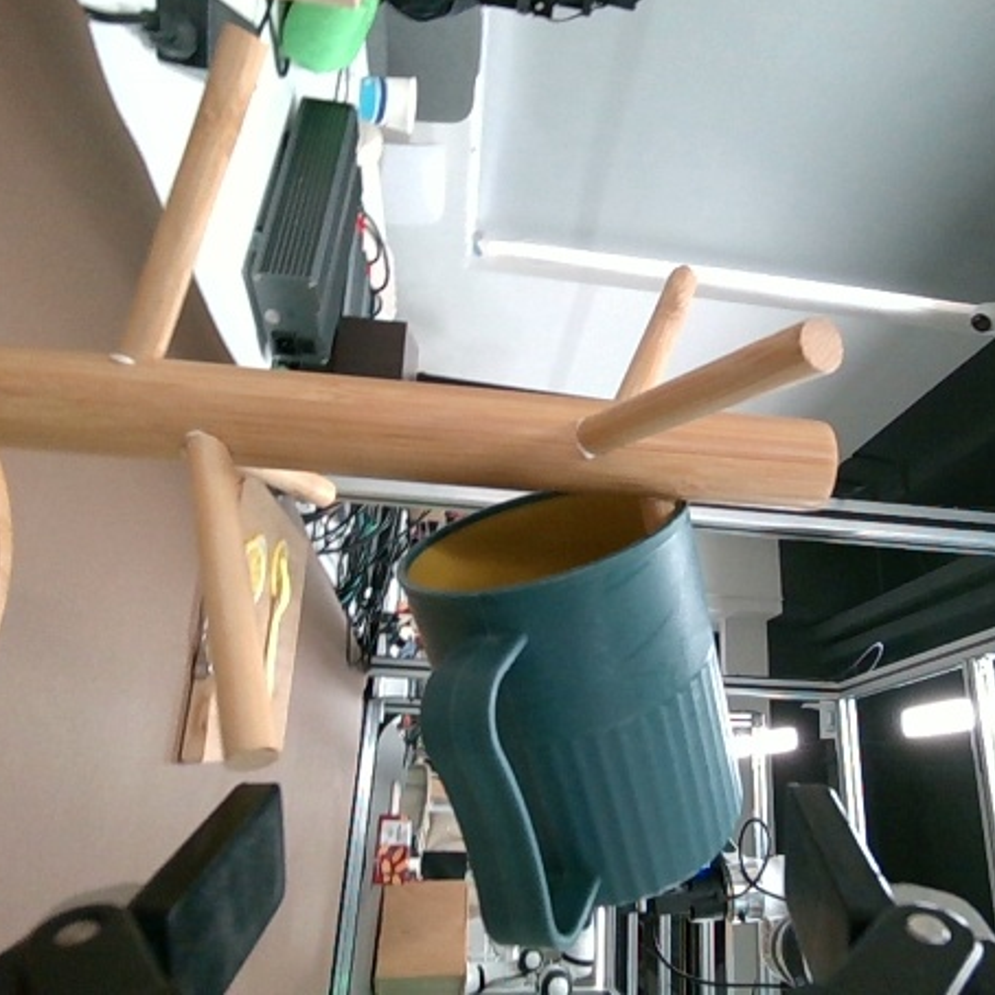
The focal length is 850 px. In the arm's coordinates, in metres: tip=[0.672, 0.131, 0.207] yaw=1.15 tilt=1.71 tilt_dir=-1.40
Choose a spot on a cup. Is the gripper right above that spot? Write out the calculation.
Cup: pixel (597, 689)
Spot straight below the gripper: left of the picture
Error right in the picture ≈ -0.032 m (measured in the arm's xy plane; from this camera angle, the point appears right of the landing spot)
Error up in the picture ≈ -0.031 m
Picture right, in the arm's axes = (cos(yaw), sin(yaw)) = (cos(1.15), sin(1.15)) = (0.408, 0.913)
Picture up, in the arm's axes = (-sin(yaw), cos(yaw)) = (-0.913, 0.408)
Move = error right × picture right + error up × picture up = -0.032 × (0.408, 0.913) + (-0.031) × (-0.913, 0.408) = (0.015, -0.042) m
Target = tip + move = (0.672, 0.131) + (0.015, -0.042) = (0.687, 0.089) m
Length of the move = √(0.015² + (-0.042)²) = 0.045 m
Lined up (within 0.02 m)? 0.045 ≥ 0.02, so no
